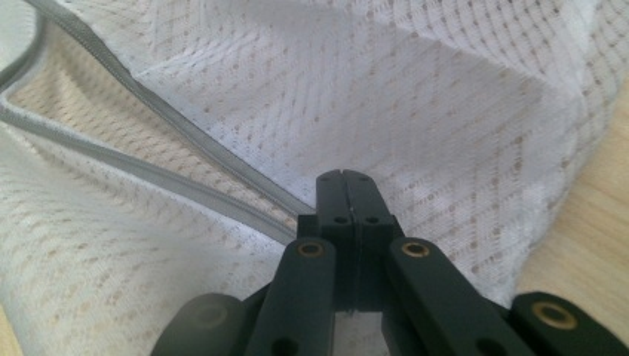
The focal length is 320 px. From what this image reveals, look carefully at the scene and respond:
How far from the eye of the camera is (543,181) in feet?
0.369

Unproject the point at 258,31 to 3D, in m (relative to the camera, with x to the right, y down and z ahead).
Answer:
(-0.027, -0.071, 0.156)

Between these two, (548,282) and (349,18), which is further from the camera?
(349,18)

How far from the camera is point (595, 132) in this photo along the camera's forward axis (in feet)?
0.378

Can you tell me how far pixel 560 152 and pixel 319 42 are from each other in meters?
0.104

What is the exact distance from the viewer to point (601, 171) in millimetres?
113

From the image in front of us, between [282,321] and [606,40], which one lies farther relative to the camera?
[606,40]

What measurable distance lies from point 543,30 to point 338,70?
82 mm

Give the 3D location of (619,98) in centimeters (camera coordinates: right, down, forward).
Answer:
(11.3, -2.9, 11.8)

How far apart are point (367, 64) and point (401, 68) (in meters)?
0.015

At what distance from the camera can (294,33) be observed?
14.9 cm

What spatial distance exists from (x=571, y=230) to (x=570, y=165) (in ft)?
0.075

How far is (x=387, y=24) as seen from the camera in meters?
0.135

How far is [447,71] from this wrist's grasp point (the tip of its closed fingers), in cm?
6.9

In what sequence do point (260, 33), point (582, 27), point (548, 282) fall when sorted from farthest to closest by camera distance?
1. point (260, 33)
2. point (582, 27)
3. point (548, 282)

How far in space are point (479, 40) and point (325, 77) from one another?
6.5 cm

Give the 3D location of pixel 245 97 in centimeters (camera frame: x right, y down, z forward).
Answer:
(-3.3, -3.8, 15.4)

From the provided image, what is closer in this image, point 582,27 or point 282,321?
point 282,321

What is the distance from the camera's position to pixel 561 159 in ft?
0.370

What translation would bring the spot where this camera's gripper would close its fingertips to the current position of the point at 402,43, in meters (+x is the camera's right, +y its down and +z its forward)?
(0.028, -0.063, 0.022)

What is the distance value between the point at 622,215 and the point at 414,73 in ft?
0.284

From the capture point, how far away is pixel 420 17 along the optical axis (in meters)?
0.134

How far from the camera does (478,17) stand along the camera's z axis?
0.132m

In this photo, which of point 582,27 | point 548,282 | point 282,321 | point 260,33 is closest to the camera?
point 282,321

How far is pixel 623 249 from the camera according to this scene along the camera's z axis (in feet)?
0.334

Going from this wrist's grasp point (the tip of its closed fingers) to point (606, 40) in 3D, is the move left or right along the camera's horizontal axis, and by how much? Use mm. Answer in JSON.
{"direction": "right", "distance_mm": 101}

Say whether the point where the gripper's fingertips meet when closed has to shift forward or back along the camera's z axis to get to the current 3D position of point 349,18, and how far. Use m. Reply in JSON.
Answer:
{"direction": "forward", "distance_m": 0.026}
